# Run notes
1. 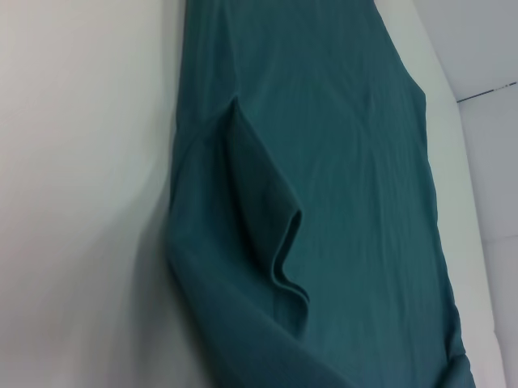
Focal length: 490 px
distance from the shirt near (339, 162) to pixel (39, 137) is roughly 29.6 centimeters
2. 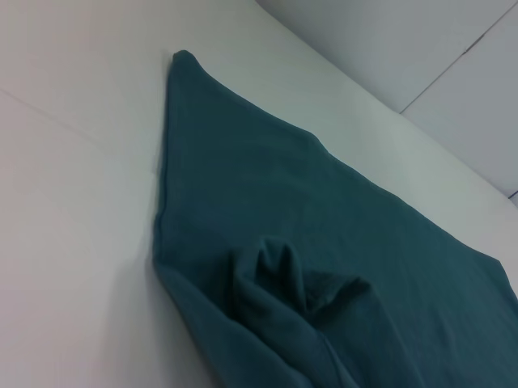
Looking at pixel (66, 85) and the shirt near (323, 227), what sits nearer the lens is pixel (66, 85).
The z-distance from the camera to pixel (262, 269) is 33.4 centimeters.
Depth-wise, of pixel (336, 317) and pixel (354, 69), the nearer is pixel (336, 317).
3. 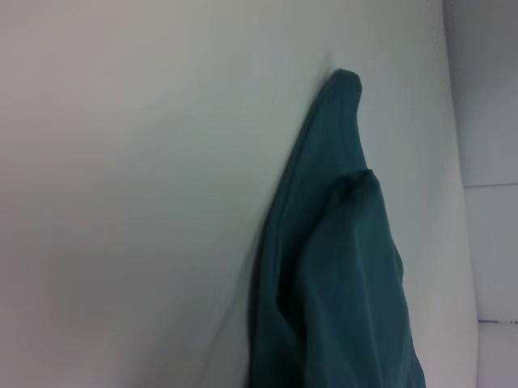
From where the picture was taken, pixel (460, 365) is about 81.2 centimeters away.
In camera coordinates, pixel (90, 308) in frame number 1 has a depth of 17.9 centimeters.
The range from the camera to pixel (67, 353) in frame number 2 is 20.8 centimeters.
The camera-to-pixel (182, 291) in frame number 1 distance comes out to 22.2 centimeters.
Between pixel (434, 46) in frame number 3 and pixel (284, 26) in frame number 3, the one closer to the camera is pixel (284, 26) in frame number 3.
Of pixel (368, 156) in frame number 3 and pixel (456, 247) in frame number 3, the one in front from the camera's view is pixel (368, 156) in frame number 3.
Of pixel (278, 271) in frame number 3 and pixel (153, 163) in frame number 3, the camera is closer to pixel (153, 163) in frame number 3.
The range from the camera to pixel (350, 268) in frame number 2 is 41.8 centimeters.
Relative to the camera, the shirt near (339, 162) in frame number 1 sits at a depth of 43.2 centimeters.
